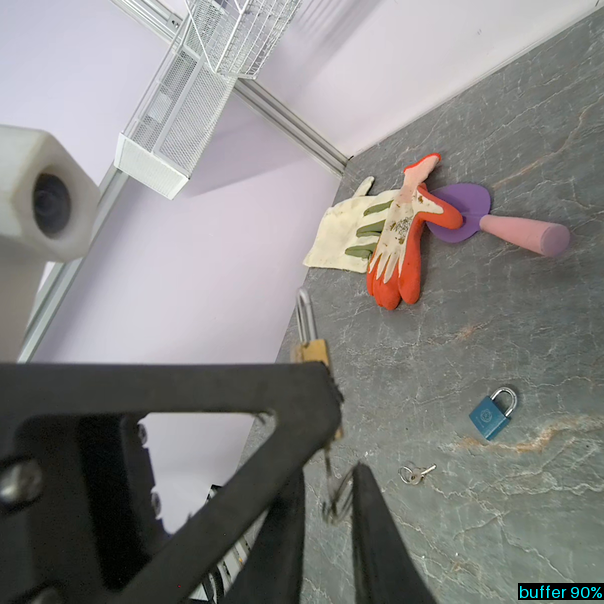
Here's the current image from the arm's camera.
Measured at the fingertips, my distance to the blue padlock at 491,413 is 241 millimeters.
